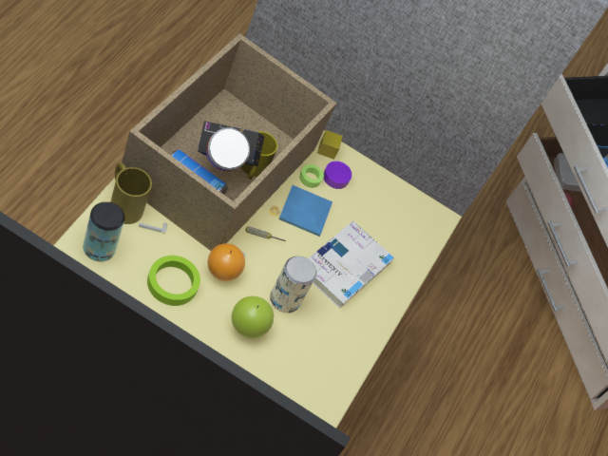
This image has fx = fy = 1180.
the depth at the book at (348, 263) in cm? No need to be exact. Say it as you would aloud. Two hundred forty-seven centimetres
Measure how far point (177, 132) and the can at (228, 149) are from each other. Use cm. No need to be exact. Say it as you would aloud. Twenty-four centimetres
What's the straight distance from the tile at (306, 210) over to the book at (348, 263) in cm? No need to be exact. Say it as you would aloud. Sixteen centimetres
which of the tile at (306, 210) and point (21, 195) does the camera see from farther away Point (21, 195)
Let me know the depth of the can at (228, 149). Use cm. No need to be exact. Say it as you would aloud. Two hundred thirty-seven centimetres
